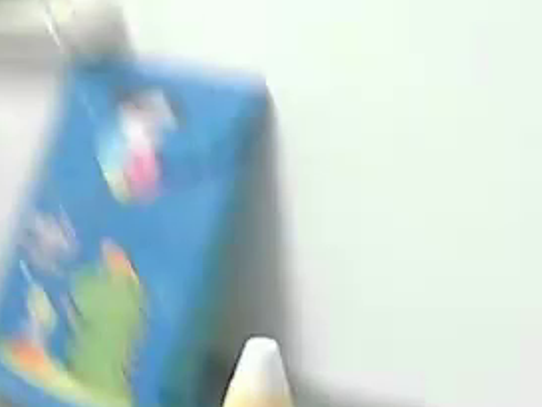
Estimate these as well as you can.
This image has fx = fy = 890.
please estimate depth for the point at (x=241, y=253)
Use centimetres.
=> ~69.2 cm.
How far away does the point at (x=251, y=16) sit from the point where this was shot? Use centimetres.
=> ~62.6 cm.
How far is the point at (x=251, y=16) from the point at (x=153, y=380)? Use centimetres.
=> ~25.5 cm.
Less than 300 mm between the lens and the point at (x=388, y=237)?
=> No.
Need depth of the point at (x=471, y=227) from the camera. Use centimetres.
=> ~56.0 cm.
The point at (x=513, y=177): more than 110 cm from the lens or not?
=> No.
